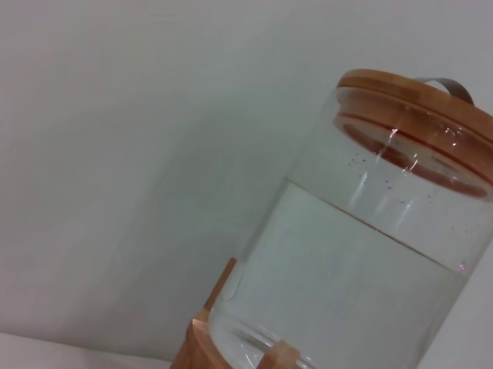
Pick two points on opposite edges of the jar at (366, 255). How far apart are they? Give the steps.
Real size ≈ 12.9 cm
Opposite edges: (277, 202), (451, 307)
Apparent size = √((451 − 277)² + (307 − 202)²) = 203 px
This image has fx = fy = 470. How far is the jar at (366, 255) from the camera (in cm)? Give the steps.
Distance from the camera = focal length × real size ÷ apparent size = 470 × 12.9 ÷ 203 = 29.9 cm
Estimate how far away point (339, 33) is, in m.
0.44
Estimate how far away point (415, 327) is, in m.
0.29
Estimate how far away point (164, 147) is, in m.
0.41
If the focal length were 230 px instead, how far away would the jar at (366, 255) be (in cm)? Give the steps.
Distance from the camera = focal length × real size ÷ apparent size = 230 × 12.9 ÷ 203 = 14.6 cm
